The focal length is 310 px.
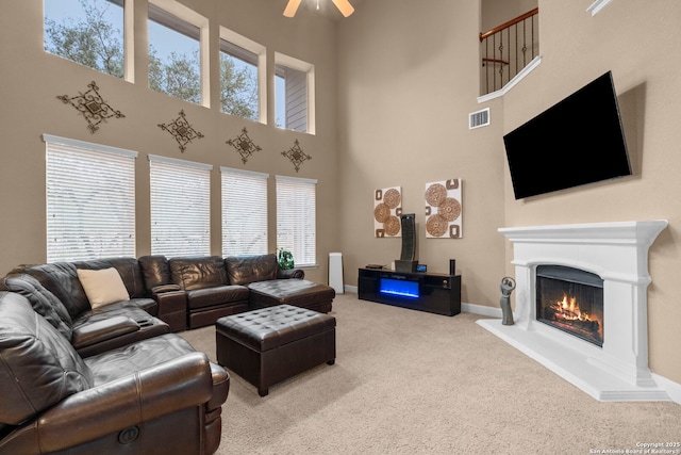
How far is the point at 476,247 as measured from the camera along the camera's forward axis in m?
4.69

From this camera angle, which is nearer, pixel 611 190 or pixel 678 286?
pixel 678 286

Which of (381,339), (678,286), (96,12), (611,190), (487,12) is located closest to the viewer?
(678,286)

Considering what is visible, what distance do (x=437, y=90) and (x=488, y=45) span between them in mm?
1111

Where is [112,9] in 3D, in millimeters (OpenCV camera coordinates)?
(-3241, -3098, 4375)

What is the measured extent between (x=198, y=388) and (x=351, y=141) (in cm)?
588

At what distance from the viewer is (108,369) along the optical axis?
1805 mm

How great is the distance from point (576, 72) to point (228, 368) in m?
4.38

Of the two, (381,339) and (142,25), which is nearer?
(381,339)

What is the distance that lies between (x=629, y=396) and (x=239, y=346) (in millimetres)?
2958

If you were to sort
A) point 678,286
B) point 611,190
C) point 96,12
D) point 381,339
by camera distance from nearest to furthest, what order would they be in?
1. point 678,286
2. point 611,190
3. point 381,339
4. point 96,12

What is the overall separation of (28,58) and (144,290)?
9.80 ft

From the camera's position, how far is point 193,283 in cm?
447

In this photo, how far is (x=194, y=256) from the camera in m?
4.82

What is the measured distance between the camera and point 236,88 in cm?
566

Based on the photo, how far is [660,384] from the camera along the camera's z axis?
7.46 feet

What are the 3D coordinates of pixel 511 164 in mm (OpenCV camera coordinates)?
(2171, -798, 3916)

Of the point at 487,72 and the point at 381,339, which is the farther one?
the point at 487,72

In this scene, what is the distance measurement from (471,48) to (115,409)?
565 cm

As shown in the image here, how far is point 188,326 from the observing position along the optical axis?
4008 mm

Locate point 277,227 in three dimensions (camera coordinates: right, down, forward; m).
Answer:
(-1.23, 0.00, 6.00)

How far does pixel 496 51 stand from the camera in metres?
5.10

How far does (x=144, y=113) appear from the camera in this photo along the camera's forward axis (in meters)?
4.44
